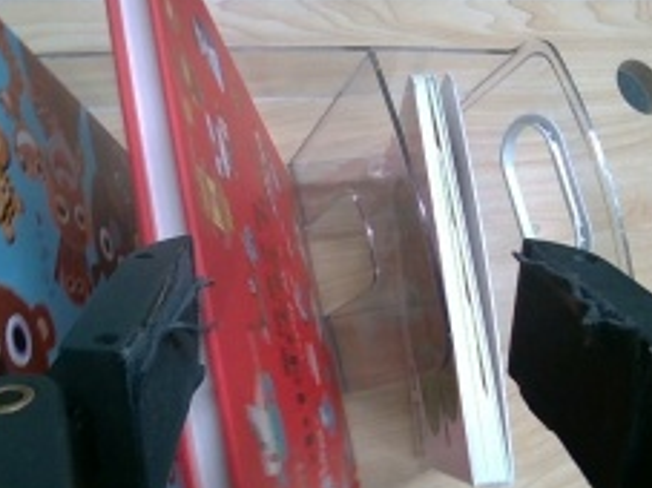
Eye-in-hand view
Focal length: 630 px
viewer distance to the spot at pixel 541,167 (inches)	18.3
closest between the spot at pixel 124,222 and the spot at pixel 587,12	spot at pixel 124,222
the spot at pixel 647,475 distance from viewpoint (inches)	3.0
the spot at pixel 541,167 / the spot at pixel 331,294 distance (inches)	7.7
depth at the spot at pixel 524,460 (inches)	15.3
